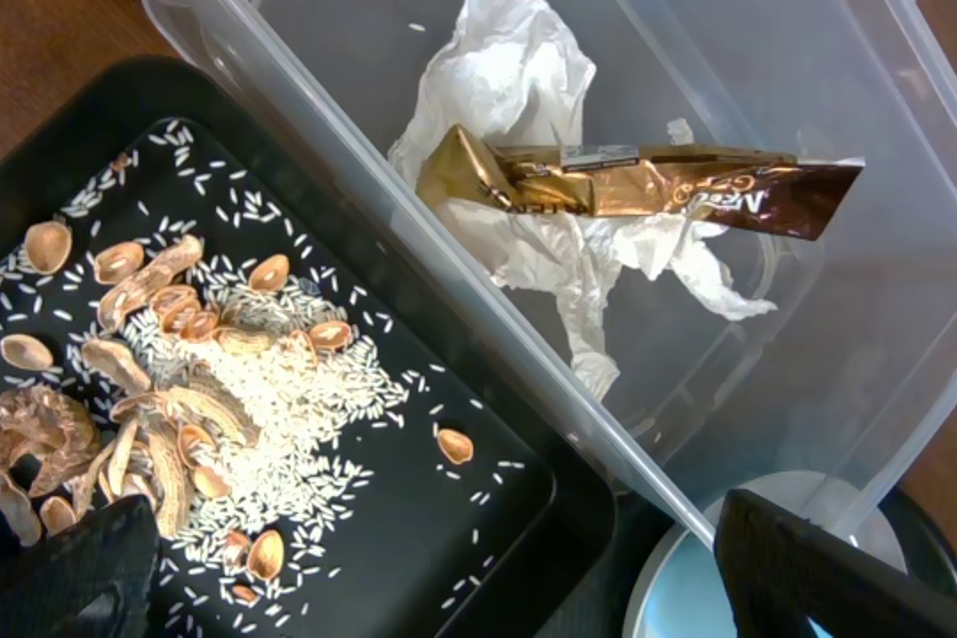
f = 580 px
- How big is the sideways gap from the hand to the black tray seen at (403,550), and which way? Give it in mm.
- Left 18 millimeters
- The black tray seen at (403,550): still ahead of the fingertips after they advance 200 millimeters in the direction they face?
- No
